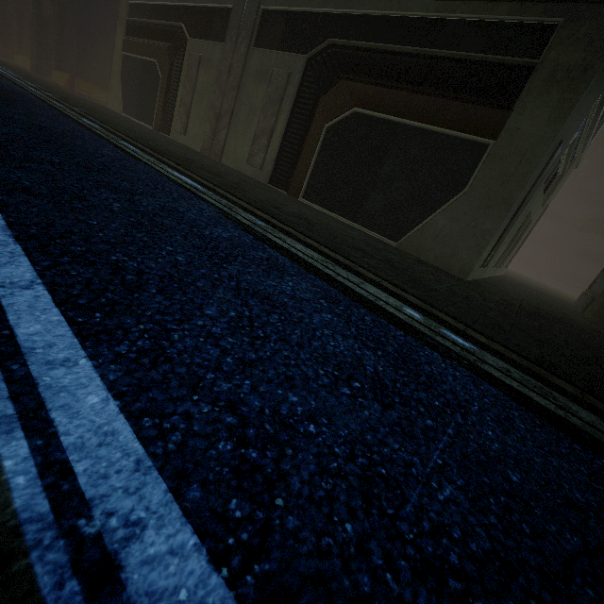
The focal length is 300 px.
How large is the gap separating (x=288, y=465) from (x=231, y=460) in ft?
0.71

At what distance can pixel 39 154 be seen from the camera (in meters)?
3.72

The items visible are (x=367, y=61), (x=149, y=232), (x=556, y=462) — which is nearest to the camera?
(x=556, y=462)

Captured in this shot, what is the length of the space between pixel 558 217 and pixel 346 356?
4811cm

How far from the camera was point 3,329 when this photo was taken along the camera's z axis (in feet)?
3.96

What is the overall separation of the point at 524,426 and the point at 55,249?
3327 millimetres

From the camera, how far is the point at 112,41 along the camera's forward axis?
23266 mm

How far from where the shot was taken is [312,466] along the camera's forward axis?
117cm

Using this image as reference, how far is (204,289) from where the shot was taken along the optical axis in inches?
85.0

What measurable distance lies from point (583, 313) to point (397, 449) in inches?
645

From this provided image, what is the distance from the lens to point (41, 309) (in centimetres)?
139

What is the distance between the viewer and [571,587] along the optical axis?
1.12 m

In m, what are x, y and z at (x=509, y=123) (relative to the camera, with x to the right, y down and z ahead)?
(4.92, -4.25, 7.17)

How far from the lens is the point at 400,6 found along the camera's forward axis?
8.41 m

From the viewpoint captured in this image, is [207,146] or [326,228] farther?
[207,146]

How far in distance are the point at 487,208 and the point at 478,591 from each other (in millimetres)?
8429

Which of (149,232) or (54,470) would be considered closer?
(54,470)

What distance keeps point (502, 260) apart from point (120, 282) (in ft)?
48.1

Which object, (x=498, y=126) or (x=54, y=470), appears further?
(x=498, y=126)

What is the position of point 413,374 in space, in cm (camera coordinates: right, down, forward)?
(81, 52, 219)

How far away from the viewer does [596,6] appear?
6.15 m

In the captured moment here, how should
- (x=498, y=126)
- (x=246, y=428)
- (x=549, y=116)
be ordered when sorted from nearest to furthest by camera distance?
(x=246, y=428), (x=549, y=116), (x=498, y=126)

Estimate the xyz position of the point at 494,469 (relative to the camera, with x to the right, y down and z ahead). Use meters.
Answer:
(1.00, 0.87, 1.57)
